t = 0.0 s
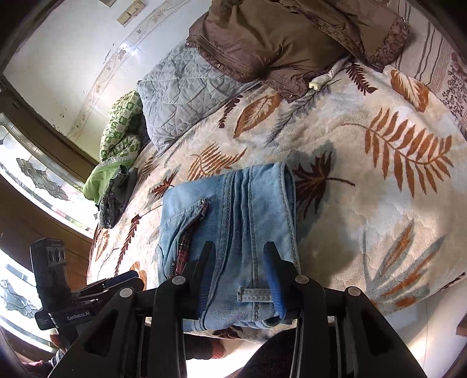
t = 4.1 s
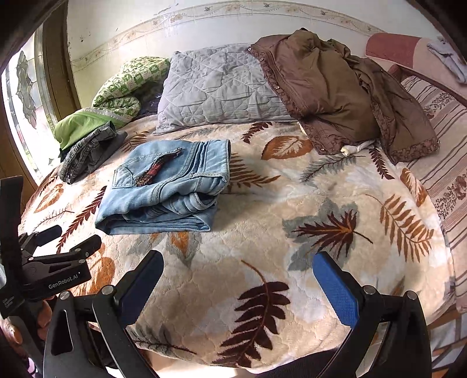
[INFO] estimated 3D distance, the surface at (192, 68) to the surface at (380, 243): 73.9 centimeters.
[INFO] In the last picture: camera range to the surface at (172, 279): 20.2 centimeters.
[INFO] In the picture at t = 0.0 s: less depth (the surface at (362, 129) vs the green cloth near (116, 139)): The surface at (362, 129).
